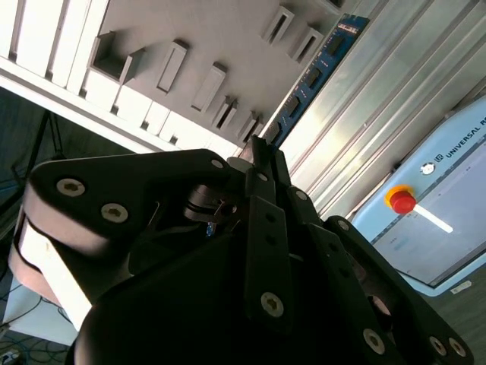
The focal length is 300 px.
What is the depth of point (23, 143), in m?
1.259
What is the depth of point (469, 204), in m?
0.404
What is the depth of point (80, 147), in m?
1.267
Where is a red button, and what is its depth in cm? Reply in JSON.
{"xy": [402, 201], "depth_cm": 37.3}
